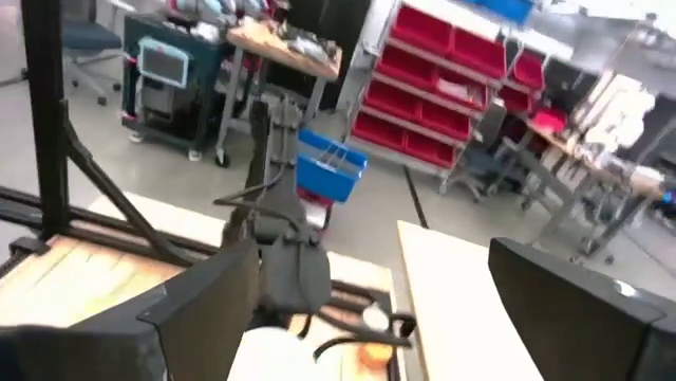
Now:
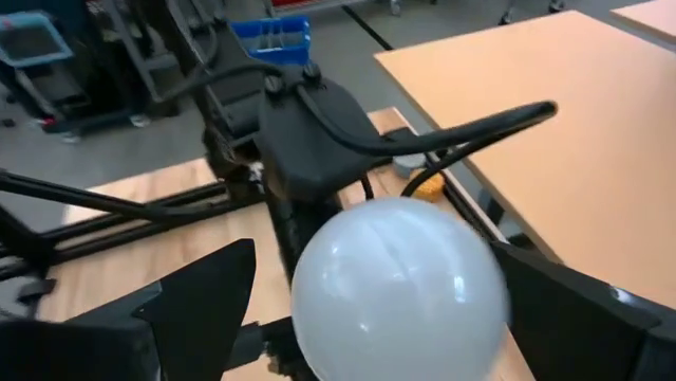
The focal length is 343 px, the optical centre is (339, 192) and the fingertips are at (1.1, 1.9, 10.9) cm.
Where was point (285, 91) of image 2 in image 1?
[294, 241]
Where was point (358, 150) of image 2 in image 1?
[305, 302]
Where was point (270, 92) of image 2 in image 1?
[286, 238]
